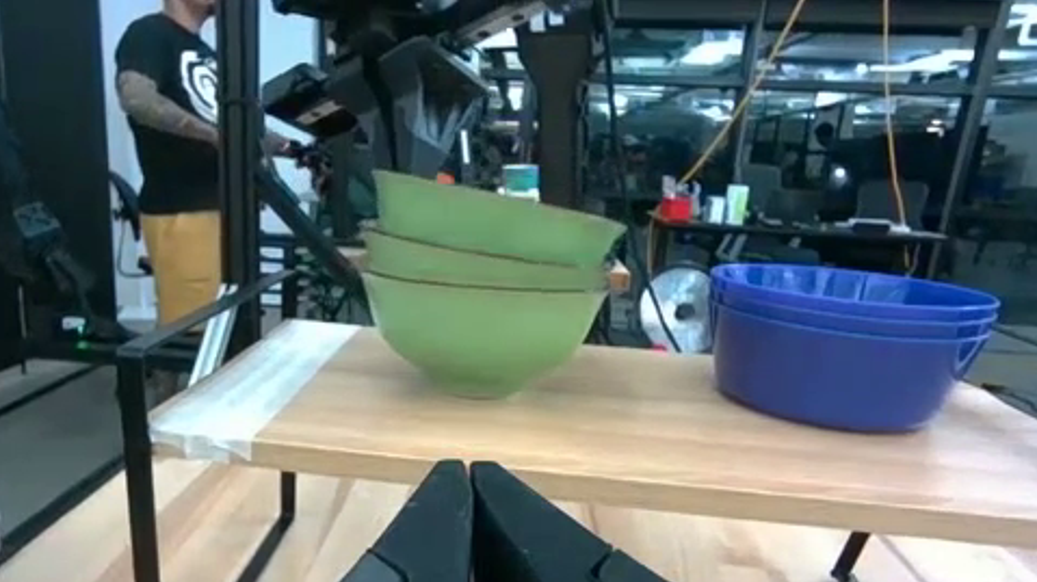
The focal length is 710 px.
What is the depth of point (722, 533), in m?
0.51
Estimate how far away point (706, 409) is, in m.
0.33
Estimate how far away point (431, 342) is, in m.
0.30
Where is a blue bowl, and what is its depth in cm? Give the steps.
Pixel: (817, 375)
Edge pixels: (836, 426), (847, 334)
Span in the image = √((847 - 836)² + (426 - 334)²) = 93 px
True span ≈ 4.1 cm
Distance = focal length × true span / span in the image = 710 × 4.1 / 93 = 31.3 cm
